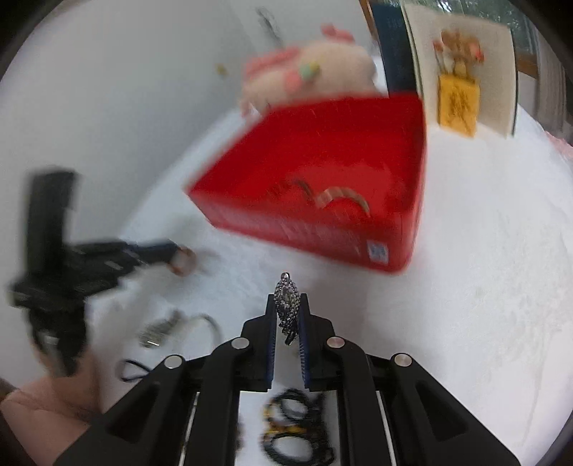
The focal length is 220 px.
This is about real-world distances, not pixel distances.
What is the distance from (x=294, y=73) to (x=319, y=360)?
1.403 ft

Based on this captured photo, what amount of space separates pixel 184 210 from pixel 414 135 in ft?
1.28

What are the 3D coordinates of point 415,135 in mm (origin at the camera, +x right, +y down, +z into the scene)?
(183, -154, 245)

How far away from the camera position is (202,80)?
106.9 centimetres

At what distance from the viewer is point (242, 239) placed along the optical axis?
25.3 centimetres

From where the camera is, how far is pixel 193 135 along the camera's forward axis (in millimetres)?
1166

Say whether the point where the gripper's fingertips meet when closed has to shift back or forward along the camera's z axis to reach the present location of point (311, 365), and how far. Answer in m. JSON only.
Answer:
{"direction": "back", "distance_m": 0.063}

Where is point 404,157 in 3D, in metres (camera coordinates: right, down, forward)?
(0.151, -0.111, 0.237)

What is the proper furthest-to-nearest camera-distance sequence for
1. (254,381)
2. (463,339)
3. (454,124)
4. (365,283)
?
(454,124)
(365,283)
(463,339)
(254,381)

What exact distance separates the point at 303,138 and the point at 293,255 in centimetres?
24.1

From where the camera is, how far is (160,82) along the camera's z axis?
855 millimetres

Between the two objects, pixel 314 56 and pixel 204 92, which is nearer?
pixel 314 56

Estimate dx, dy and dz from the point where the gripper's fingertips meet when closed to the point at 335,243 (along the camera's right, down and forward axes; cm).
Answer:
(3.6, -3.7, 3.6)

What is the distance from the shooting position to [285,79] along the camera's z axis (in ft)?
1.07

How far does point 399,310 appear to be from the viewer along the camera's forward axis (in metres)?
0.14

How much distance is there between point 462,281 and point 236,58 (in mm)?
1880

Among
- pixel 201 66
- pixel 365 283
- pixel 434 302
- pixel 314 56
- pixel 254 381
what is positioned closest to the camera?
pixel 254 381

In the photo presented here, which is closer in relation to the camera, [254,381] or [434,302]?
[254,381]

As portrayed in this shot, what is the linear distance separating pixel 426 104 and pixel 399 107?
54mm

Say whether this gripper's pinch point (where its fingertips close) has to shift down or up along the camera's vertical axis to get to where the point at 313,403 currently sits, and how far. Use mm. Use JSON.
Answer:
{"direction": "down", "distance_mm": 76}

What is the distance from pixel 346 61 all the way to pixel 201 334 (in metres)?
0.48

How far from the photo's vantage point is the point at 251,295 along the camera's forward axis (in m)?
0.20

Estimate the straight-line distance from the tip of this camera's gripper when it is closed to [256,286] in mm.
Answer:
83

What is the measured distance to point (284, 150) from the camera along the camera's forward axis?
0.35 meters

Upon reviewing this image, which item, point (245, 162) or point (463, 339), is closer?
point (463, 339)

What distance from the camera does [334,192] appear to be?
24.0 centimetres

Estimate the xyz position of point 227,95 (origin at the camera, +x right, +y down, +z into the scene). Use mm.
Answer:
(-421, -1065, 1278)
